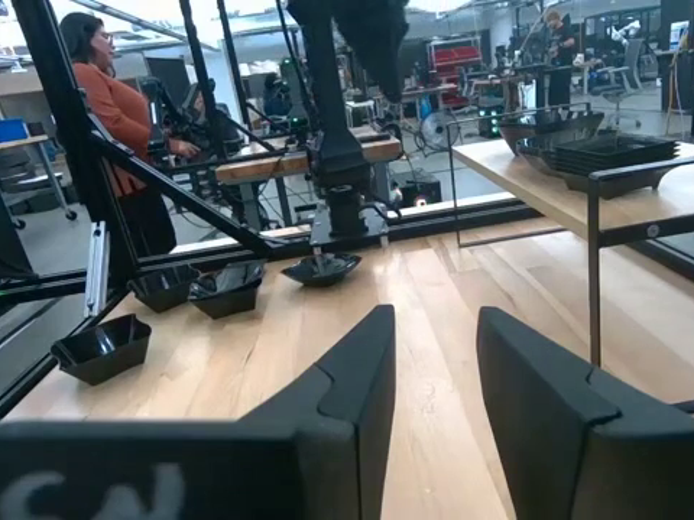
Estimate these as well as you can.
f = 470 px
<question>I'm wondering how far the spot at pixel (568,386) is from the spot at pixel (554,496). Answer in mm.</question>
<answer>16 millimeters</answer>
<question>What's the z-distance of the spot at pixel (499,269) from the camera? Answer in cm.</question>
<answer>60.2 centimeters</answer>
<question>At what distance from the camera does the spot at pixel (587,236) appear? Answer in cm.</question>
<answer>27.7 centimeters</answer>
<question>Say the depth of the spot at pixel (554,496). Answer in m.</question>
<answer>0.065 meters</answer>
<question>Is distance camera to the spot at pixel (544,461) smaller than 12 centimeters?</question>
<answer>yes</answer>
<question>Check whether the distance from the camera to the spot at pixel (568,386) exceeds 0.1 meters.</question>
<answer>no</answer>
